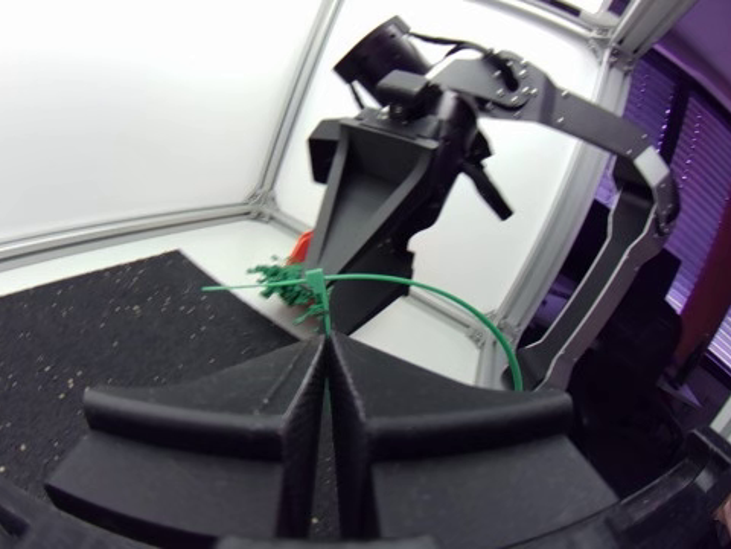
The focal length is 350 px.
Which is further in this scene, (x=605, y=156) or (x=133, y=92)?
(x=605, y=156)

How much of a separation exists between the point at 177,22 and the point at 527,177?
2.574ft

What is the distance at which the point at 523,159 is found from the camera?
69.0 cm

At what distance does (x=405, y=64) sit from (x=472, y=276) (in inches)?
25.62

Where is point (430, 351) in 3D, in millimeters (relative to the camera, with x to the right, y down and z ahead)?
(128, 151, 659)

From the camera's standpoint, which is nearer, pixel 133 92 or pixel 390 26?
pixel 390 26

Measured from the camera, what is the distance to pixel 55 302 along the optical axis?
1.066 ft

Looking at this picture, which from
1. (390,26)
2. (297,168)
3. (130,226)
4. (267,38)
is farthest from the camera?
(297,168)

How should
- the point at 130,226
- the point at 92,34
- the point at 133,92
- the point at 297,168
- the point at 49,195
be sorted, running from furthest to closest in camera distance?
the point at 297,168 → the point at 130,226 → the point at 133,92 → the point at 49,195 → the point at 92,34

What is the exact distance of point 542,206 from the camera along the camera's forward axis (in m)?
0.700

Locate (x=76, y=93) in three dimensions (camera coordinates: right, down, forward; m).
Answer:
(-0.444, -0.277, 0.340)

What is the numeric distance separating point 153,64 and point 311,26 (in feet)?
1.566

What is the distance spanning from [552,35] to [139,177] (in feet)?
3.147

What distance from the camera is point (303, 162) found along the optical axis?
2.891 feet

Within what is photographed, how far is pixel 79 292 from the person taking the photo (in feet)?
1.209

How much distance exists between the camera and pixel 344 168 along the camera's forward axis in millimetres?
194

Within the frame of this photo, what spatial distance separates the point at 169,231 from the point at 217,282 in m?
0.218

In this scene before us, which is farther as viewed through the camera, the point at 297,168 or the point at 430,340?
the point at 297,168

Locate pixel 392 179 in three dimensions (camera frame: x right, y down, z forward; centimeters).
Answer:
(1.6, -5.4, 19.3)

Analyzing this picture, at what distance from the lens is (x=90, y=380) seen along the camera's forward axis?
27.5 centimetres

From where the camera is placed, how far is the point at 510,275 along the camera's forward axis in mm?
764

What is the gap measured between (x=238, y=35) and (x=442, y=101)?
607 millimetres

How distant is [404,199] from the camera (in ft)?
0.584
